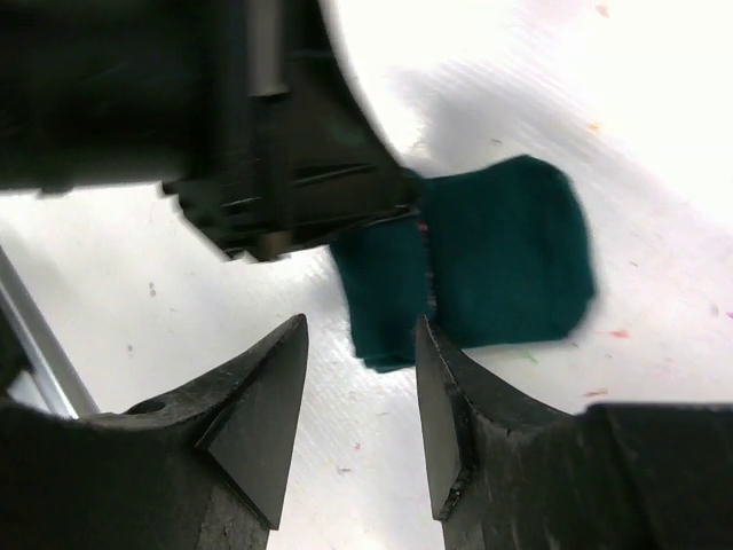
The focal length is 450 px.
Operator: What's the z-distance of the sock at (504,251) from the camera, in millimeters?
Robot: 208 mm.
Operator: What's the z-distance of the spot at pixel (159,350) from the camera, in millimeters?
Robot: 278 mm.
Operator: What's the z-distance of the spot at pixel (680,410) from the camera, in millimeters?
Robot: 35 mm.
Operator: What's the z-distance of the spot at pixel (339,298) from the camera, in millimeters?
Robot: 239 mm.
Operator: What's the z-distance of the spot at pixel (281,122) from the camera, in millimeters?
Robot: 128 mm.
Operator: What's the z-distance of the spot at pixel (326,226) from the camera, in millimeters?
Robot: 170 mm.
